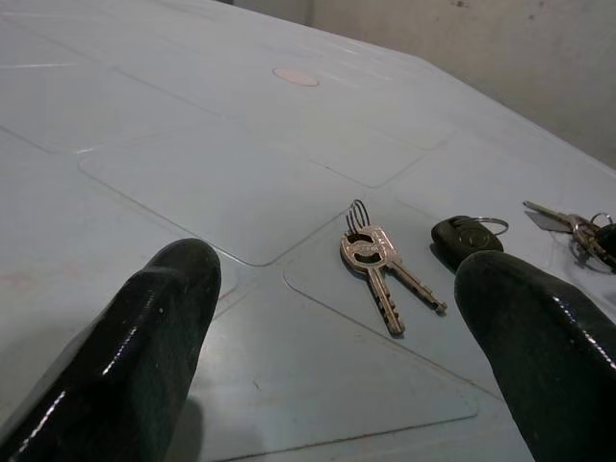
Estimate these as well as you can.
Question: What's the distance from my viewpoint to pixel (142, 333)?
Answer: It's 6 cm away.

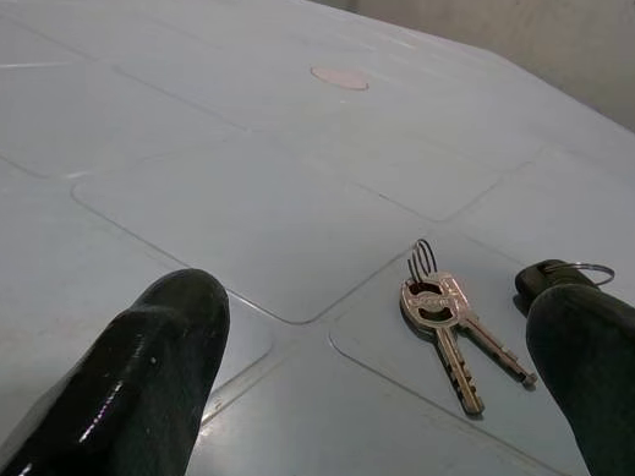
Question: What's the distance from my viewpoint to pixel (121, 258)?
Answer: It's 17 cm away.

